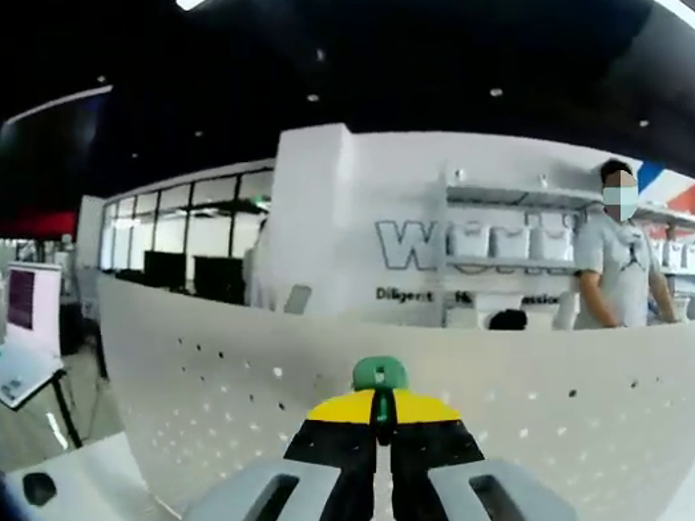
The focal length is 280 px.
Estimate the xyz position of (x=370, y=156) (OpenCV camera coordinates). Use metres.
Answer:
(0.212, -1.063, 2.730)

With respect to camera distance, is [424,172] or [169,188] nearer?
[424,172]

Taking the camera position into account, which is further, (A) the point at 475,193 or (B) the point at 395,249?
(B) the point at 395,249

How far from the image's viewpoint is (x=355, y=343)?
151 millimetres

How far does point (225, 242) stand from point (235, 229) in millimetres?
262

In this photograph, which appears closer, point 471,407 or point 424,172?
point 471,407

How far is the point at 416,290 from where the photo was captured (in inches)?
99.87

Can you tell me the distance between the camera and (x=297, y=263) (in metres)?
2.619

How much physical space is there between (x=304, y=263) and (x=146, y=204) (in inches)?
155.52

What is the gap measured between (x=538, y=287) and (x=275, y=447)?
2698mm

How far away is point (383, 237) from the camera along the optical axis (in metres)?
2.656

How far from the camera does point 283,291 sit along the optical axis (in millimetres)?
2630

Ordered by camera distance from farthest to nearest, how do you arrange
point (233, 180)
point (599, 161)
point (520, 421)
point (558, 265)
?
1. point (233, 180)
2. point (599, 161)
3. point (558, 265)
4. point (520, 421)

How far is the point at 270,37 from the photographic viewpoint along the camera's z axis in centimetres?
157.7

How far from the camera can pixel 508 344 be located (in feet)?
0.410

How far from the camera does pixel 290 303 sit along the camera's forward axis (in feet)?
7.442

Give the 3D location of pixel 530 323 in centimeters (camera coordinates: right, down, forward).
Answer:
(138.4, 49.2, 178.4)

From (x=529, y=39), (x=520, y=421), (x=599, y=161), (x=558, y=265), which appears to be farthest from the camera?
(x=599, y=161)

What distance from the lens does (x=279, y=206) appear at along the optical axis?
106.88 inches

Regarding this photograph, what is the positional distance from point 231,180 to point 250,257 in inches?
73.37

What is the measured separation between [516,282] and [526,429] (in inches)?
100.84

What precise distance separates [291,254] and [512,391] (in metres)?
2.595

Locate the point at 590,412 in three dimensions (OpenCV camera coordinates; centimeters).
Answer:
(14.2, 9.4, 10.3)
